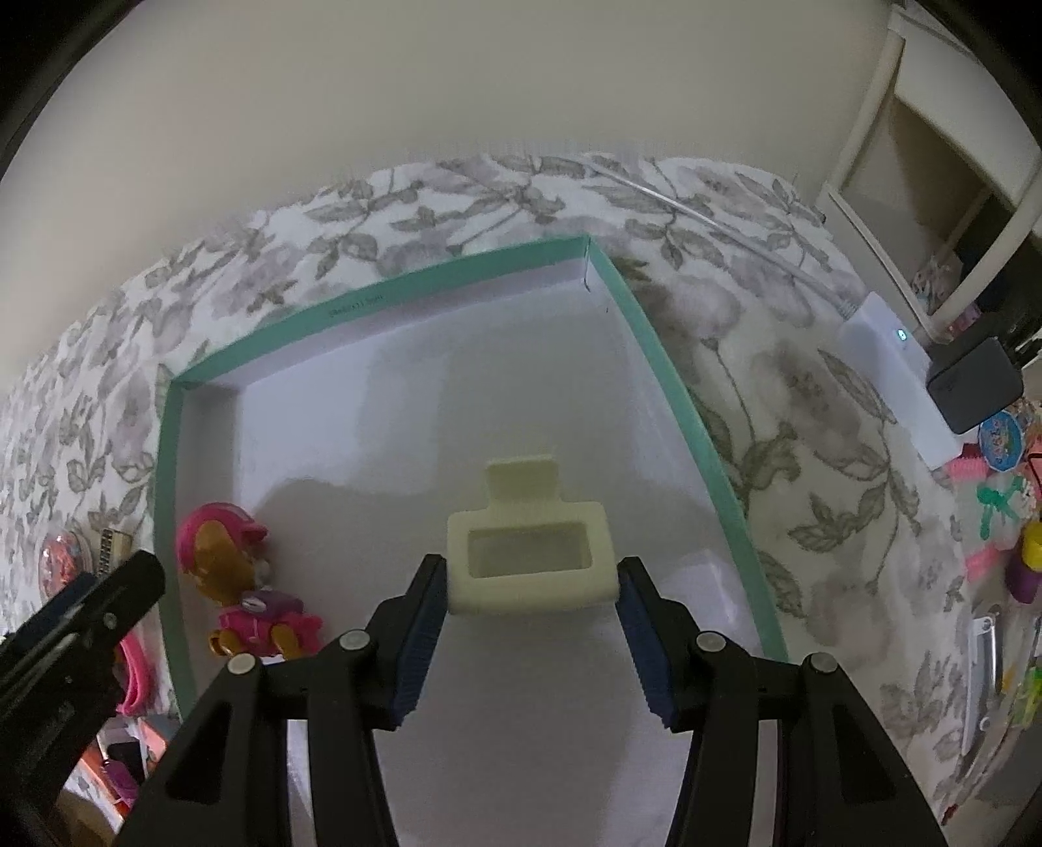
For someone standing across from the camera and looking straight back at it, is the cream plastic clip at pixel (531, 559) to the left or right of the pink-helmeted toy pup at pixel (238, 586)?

left

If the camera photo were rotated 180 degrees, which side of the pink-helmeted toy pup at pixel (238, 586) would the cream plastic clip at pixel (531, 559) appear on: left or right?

left

